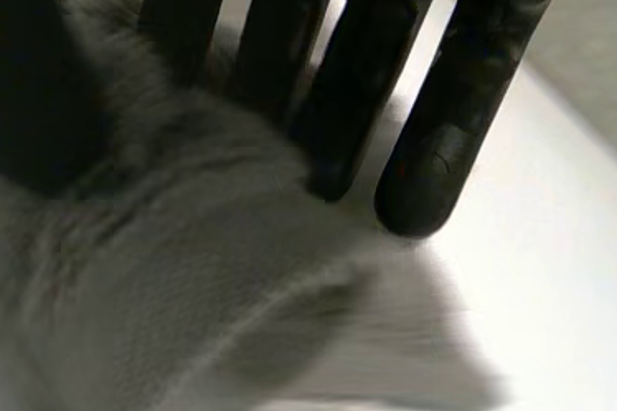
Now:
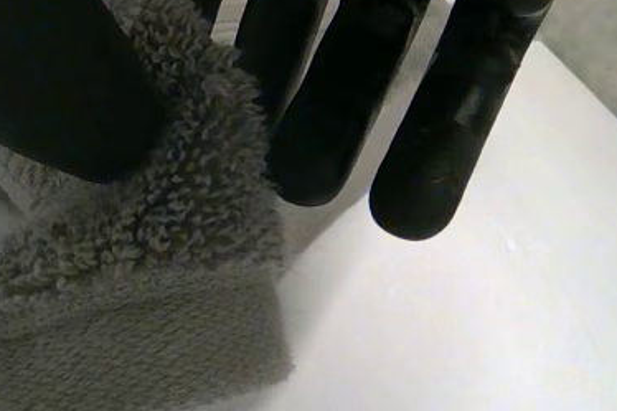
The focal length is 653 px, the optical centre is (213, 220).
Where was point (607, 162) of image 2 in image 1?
out of view
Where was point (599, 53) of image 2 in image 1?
out of view
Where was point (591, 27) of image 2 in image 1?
out of view
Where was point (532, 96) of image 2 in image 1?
out of view
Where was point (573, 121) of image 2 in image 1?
out of view
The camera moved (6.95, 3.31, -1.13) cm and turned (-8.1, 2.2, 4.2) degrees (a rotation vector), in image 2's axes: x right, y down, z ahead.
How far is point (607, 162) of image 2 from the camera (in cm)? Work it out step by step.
In image 1: out of view, so can't triangulate
Estimated depth ≈ 50.2 cm
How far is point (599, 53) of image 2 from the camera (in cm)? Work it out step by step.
In image 1: out of view, so can't triangulate
Estimated depth ≈ 56.7 cm
